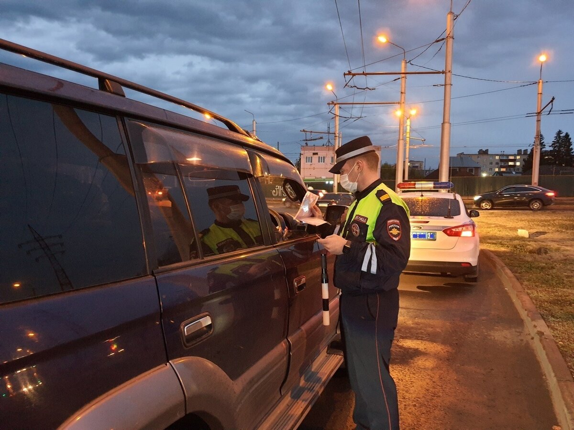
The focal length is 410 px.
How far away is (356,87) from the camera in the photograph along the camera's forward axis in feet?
75.6

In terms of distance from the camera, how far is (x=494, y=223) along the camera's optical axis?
1670cm

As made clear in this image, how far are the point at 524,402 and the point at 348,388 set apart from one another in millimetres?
1447

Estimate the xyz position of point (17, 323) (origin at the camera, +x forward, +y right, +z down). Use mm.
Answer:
(1027, -682, 276)

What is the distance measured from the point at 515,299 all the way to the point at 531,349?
1.91 m

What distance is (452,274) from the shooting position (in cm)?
684

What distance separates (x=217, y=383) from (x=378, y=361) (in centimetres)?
118

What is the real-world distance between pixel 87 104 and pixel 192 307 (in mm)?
814

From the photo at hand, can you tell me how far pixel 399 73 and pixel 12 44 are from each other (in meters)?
17.7

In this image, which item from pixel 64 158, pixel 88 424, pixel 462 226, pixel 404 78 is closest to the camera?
pixel 88 424

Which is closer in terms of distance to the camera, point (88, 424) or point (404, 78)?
point (88, 424)

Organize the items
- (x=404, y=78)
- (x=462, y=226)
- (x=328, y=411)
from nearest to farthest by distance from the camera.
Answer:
(x=328, y=411) < (x=462, y=226) < (x=404, y=78)

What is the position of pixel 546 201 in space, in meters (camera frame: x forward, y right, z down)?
(23.44, 15.00, -0.79)

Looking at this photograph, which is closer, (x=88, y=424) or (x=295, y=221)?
(x=88, y=424)

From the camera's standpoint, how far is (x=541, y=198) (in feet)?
77.2

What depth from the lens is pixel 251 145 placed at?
2.48m

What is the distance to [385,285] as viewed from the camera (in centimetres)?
239

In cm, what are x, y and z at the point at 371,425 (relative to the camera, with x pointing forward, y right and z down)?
(250, 52, 130)

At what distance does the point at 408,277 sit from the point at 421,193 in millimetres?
1648

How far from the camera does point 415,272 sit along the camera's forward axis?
273 inches

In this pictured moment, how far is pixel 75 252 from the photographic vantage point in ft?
4.14

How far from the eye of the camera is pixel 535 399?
343 cm

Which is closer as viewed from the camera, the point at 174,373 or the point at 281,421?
the point at 174,373
